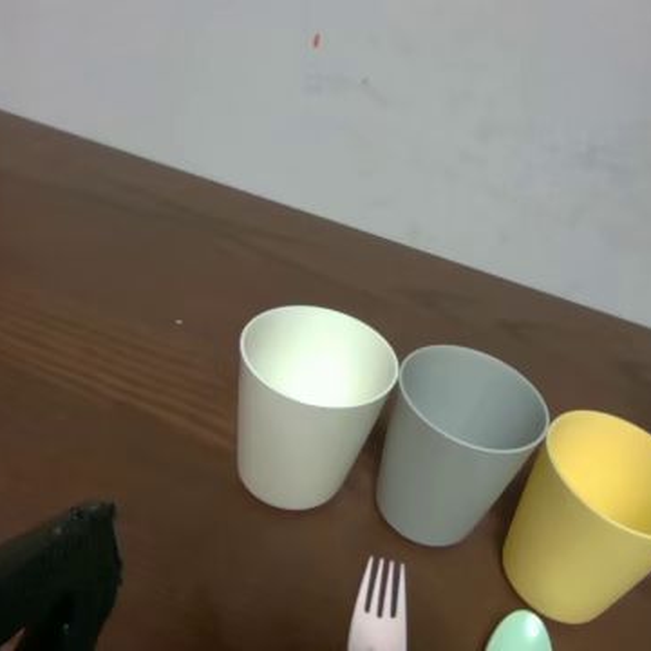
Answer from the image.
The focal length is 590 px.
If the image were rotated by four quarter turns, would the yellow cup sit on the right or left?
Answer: right
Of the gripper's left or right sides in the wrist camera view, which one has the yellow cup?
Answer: right
